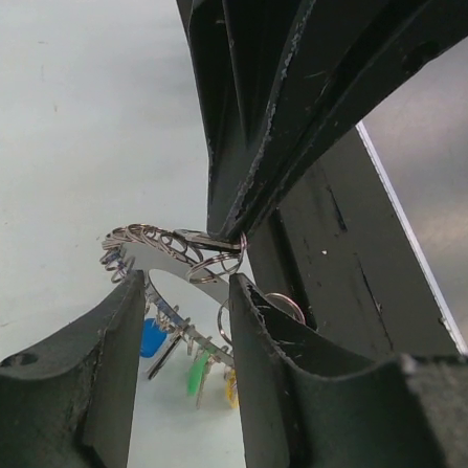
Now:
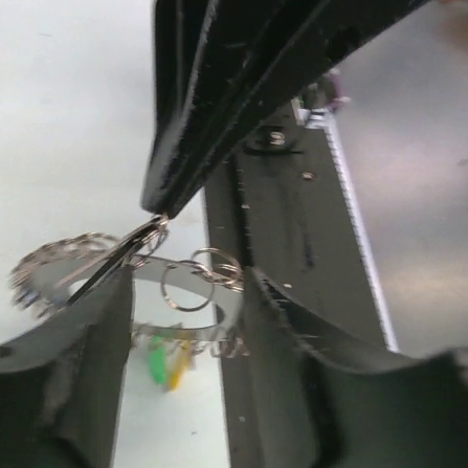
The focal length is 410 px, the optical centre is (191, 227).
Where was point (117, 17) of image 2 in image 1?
[108, 11]
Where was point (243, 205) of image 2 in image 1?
hidden
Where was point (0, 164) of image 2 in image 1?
[23, 179]
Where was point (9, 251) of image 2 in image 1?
[49, 262]
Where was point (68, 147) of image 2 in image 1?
[85, 150]
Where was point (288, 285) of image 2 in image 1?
[324, 251]
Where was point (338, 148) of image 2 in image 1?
hidden
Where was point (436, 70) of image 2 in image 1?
hidden
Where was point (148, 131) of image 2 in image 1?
[159, 121]
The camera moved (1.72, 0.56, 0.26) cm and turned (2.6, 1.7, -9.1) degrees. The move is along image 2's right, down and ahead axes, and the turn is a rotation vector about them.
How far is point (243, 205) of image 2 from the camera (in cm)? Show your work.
Match in image 1: hidden, so can't triangulate
Depth by eye: about 42.4 cm
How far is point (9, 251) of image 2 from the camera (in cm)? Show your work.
Match in image 1: (49, 262)
Lens distortion: small
Corrected for the turn = (49, 262) rotated by (-2.6, -1.7, 9.1) degrees = (29, 257)
Disparity in x = 29 - 9 = 20 px
Pixels from centre = 29 - 191 = -162 px
Depth = (focal length * move right - pixels from centre * move ahead) / disparity = (410 * 1.72 - (-162) * 0.26) / 20 = (705.2 - (-42.12)) / 20 = 747.32 / 20 = 37.4 cm
